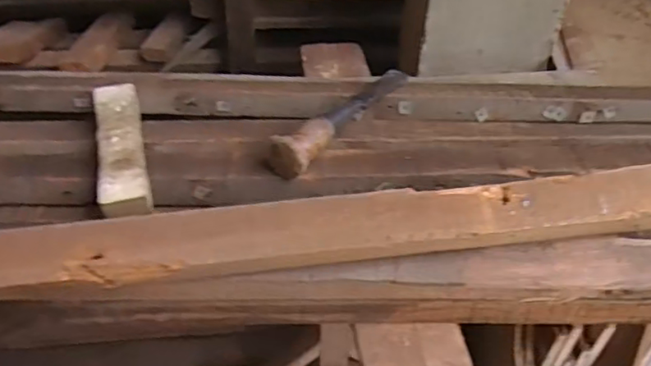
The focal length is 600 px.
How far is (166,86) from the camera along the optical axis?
758mm

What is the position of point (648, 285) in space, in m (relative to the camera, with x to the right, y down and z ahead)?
(0.311, 0.099, 0.572)

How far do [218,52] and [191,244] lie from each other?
0.75m

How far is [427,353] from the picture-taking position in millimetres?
586

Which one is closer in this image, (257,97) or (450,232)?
(450,232)

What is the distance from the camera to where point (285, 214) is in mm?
543

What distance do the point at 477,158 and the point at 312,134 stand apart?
19.1cm

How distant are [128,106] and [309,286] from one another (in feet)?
1.02

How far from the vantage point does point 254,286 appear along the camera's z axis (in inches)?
22.46

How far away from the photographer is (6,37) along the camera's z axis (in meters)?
1.16

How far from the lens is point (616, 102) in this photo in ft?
2.40

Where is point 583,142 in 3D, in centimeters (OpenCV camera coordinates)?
(30.4, -4.8, 70.1)

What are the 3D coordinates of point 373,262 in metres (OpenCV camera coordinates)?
(0.046, 0.075, 0.565)

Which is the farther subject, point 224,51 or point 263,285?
point 224,51

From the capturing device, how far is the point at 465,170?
0.67m

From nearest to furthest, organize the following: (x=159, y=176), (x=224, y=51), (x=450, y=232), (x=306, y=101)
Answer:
(x=450, y=232) → (x=159, y=176) → (x=306, y=101) → (x=224, y=51)

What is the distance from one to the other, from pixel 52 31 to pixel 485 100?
0.94 meters

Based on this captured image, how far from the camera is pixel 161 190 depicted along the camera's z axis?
0.66m

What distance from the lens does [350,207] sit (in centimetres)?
55.6

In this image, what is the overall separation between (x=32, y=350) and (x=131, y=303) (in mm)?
1014

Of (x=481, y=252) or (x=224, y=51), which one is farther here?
(x=224, y=51)

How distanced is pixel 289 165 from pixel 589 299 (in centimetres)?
33.0

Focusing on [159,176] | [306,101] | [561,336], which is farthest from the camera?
[561,336]
